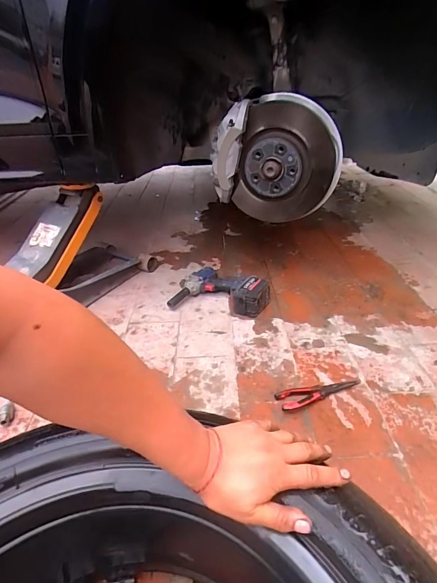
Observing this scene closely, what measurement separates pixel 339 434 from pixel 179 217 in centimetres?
142.5

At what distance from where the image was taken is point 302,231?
1674 millimetres

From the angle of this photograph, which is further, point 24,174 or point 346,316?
point 346,316

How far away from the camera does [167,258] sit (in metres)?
1.419

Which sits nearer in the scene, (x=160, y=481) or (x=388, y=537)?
(x=388, y=537)

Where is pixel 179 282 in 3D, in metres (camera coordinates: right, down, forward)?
(-0.141, -0.031, 1.264)

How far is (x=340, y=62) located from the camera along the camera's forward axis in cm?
113.6

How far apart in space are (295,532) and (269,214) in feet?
3.061

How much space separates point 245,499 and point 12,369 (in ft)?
0.842

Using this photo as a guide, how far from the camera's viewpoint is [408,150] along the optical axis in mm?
1116

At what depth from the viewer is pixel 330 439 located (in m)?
0.714

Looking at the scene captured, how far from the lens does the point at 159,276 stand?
1293mm

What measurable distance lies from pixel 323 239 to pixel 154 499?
1.322m

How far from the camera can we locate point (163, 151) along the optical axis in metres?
1.298

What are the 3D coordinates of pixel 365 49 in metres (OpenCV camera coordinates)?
(0.456, -0.749, 1.090)

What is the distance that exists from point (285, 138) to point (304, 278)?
481 millimetres

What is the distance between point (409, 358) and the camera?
903 millimetres

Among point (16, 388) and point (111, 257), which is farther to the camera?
point (111, 257)

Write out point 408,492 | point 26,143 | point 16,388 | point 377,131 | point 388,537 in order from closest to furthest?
point 16,388 → point 388,537 → point 408,492 → point 26,143 → point 377,131

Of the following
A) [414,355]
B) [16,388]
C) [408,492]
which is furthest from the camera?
[414,355]

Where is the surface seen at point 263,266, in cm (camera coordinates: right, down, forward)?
(17.4, -9.6, 136.0)

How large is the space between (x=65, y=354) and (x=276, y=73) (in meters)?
1.129

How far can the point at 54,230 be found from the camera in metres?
1.047
